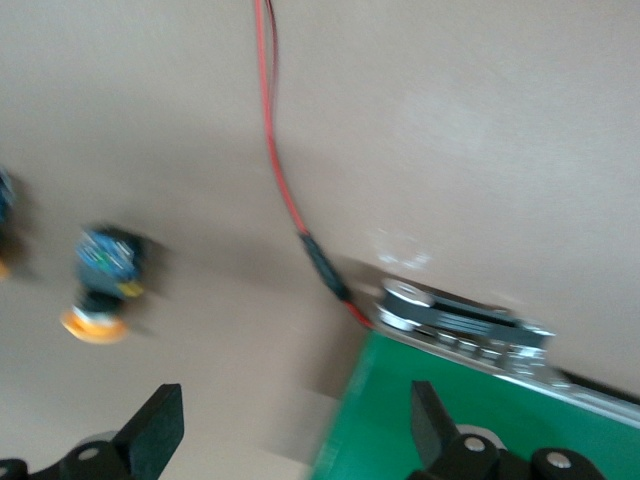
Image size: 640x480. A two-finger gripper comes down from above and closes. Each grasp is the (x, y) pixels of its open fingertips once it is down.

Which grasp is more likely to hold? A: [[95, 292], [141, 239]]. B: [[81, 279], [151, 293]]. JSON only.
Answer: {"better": "B", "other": "finger_hits_object"}

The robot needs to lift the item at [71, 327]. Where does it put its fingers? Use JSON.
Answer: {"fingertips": [[63, 253], [171, 288]]}

